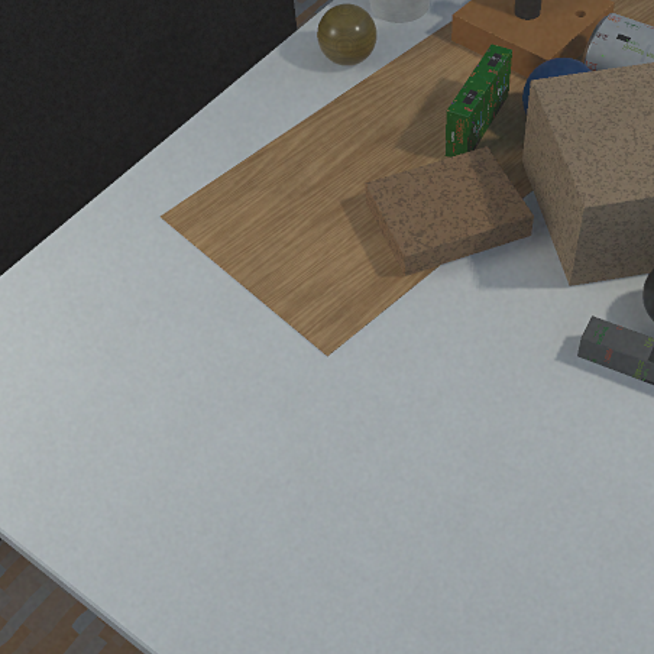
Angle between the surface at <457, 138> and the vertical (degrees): 0
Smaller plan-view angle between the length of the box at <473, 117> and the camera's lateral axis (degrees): 62
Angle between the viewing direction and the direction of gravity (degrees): 37
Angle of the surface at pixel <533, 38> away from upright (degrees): 90
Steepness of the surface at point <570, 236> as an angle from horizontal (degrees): 90
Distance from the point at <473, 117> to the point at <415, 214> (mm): 109
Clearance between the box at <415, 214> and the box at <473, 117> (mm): 11
